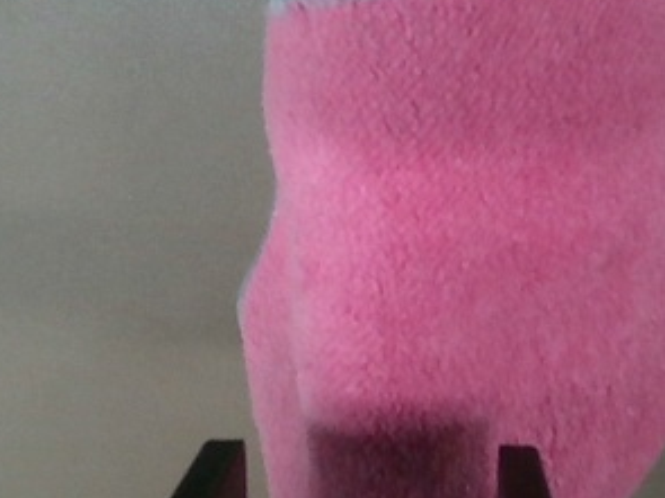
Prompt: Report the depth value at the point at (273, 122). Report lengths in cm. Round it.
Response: 15cm

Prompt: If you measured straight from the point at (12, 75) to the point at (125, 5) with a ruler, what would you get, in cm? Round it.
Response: 4cm

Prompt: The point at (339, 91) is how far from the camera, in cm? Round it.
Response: 14cm

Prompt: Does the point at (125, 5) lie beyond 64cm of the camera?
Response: no

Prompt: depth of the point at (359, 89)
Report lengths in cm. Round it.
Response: 14cm

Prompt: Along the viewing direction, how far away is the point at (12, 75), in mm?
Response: 290mm

